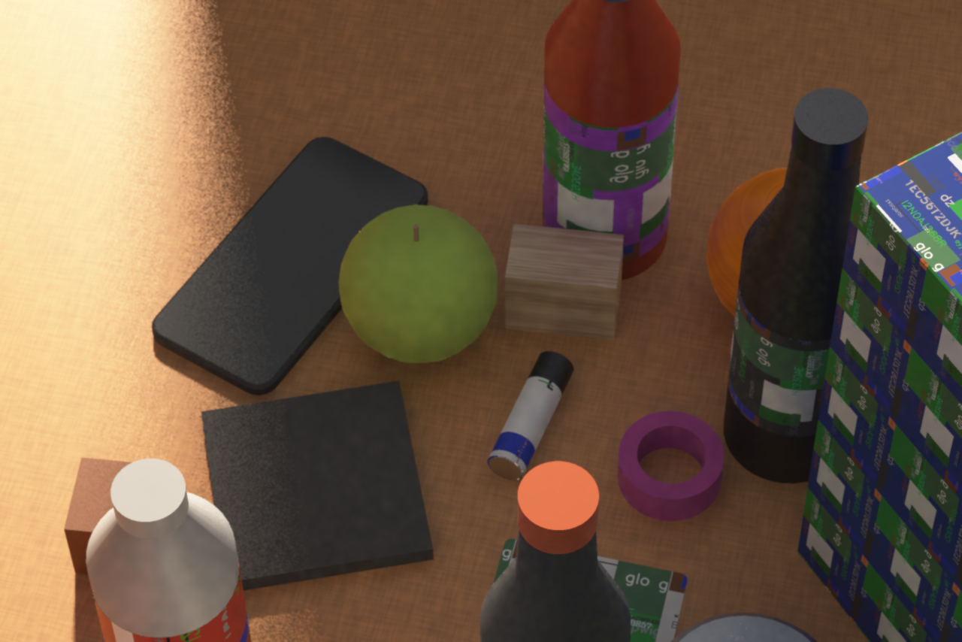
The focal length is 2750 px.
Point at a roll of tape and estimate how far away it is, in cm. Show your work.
Pixel: (673, 437)
Edges: (666, 520), (674, 411)
Size in pixels = sqrt((674 - 666)^2 + (520 - 411)^2) = 109 px
True size ≈ 5.3 cm
Depth = focal length * true size / size in pixels = 2750 * 5.3 / 109 = 133.7 cm
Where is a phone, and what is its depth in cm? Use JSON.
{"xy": [281, 267], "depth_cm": 135.8}
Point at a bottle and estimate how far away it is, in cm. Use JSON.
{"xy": [794, 292], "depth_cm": 117.6}
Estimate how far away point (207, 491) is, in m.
1.292
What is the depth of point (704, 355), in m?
1.334
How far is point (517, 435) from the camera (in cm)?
128.6
